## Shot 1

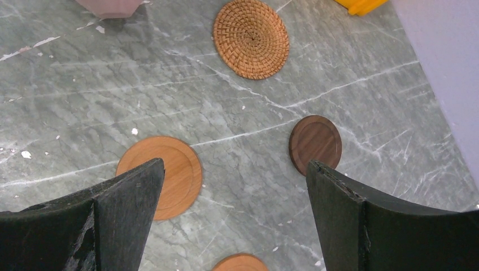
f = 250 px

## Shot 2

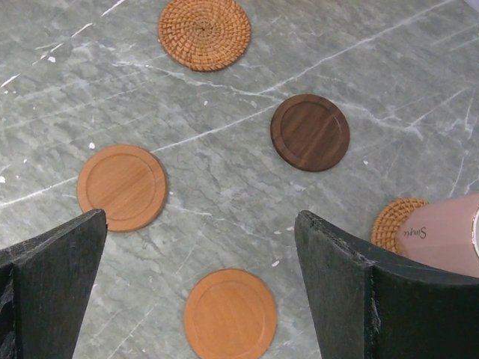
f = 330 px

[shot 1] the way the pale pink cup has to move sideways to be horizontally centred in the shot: right.
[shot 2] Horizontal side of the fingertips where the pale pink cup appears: right
